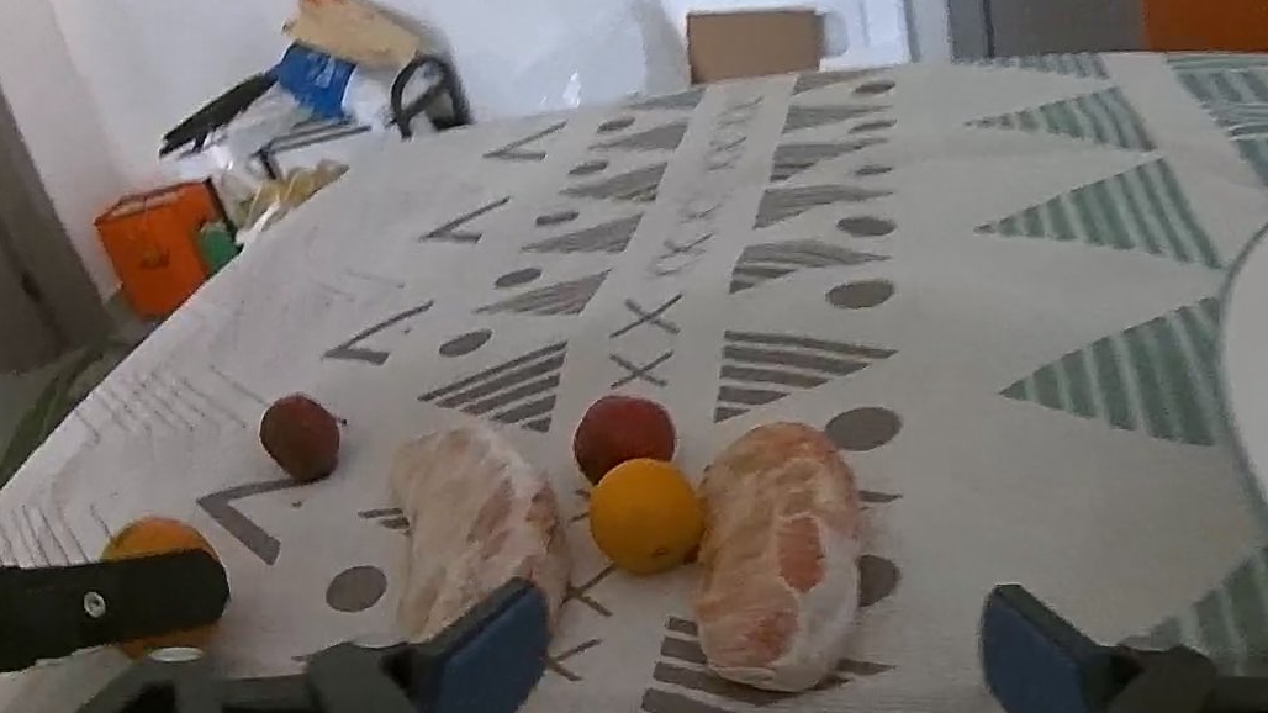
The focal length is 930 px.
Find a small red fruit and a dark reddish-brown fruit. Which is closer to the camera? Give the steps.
Small red fruit: pixel (622, 432), depth ≈ 22.0 cm
Dark reddish-brown fruit: pixel (301, 434), depth ≈ 24.7 cm
Depths: 22.0 < 24.7
Answer: small red fruit
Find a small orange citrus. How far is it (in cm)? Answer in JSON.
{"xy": [646, 515], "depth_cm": 19.5}
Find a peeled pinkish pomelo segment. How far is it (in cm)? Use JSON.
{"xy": [782, 555], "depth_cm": 17.7}
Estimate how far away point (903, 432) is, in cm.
22.3
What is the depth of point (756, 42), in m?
1.59
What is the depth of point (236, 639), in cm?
20.6
